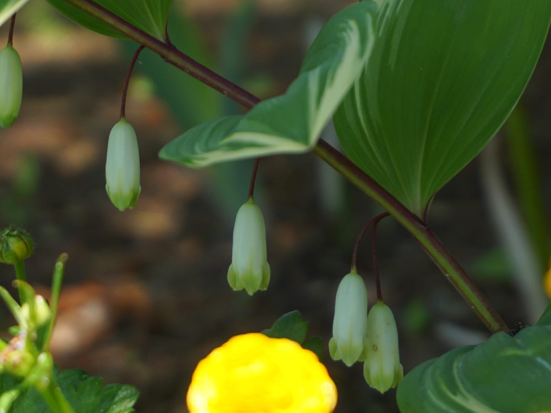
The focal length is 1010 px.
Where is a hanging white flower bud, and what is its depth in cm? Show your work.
Pixel: (349, 320)
Edges: (345, 363), (354, 270)
Span in the image = sqrt((354 - 345)^2 + (363 - 270)^2) = 93 px
Real span: about 2.1 cm
Depth = focal length * real span / span in the image = 1010 * 2.1 / 93 = 22.8 cm
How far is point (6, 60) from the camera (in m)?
0.231
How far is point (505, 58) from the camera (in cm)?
22.7
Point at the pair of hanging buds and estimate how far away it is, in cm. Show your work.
Pixel: (366, 335)
Edges: (343, 277), (387, 389)
Span in the image = sqrt((387 - 343)^2 + (389 - 277)^2) = 120 px
Real span: about 2.8 cm
Depth = focal length * real span / span in the image = 1010 * 2.8 / 120 = 23.6 cm
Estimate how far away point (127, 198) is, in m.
0.231
